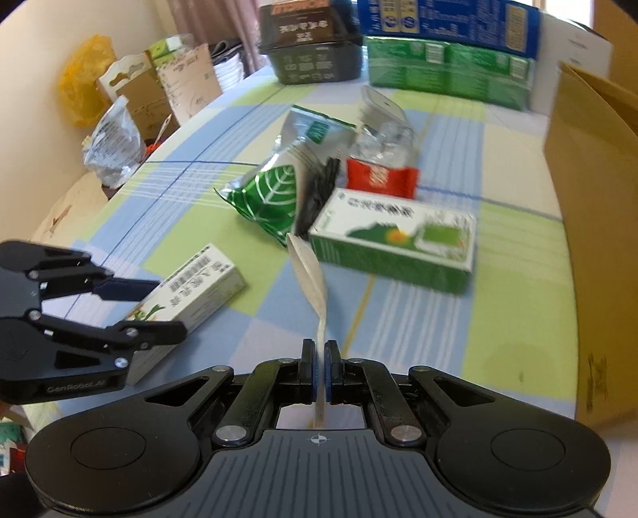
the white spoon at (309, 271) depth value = 5.8 inches
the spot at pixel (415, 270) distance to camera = 7.5 inches
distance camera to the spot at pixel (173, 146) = 16.4 inches
